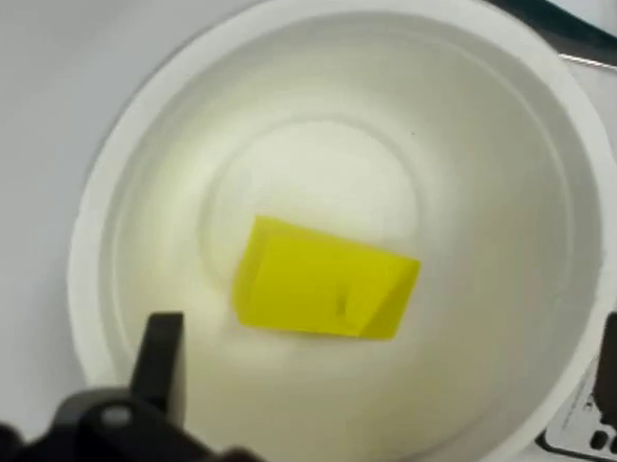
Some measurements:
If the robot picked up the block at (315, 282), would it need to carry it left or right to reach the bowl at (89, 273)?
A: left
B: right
A: left

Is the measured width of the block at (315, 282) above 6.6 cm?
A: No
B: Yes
A: No

